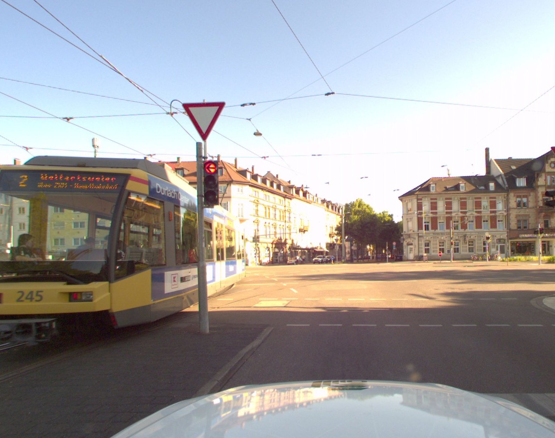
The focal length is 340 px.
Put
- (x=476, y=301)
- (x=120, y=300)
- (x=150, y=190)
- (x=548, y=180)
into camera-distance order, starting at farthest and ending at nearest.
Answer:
(x=548, y=180), (x=476, y=301), (x=150, y=190), (x=120, y=300)

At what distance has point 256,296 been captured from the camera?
1147cm

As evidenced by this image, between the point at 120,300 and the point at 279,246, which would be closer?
the point at 120,300

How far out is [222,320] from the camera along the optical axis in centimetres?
751

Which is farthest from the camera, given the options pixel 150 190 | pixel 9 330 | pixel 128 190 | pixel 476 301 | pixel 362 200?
pixel 362 200

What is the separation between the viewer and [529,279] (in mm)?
14446

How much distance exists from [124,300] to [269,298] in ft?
18.5

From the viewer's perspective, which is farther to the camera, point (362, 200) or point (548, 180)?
point (362, 200)

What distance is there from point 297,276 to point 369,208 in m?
53.2

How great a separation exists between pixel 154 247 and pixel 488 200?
59.6 metres

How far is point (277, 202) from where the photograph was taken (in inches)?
2848

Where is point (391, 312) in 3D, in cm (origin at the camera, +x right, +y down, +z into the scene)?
(280, 225, 779)

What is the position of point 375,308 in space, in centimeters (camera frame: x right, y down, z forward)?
(261, 232, 849)

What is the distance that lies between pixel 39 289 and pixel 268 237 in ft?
206

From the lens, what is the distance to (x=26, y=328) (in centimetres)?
485

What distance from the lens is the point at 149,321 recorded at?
20.8 ft

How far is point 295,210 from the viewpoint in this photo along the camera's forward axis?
260ft

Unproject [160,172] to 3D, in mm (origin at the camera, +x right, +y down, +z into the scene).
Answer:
(-2324, -908, 7698)

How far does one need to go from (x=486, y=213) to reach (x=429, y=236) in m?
10.1

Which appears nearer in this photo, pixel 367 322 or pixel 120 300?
pixel 120 300

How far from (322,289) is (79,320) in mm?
8790

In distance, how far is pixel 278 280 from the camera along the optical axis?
18268 millimetres

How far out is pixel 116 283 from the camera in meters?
5.75
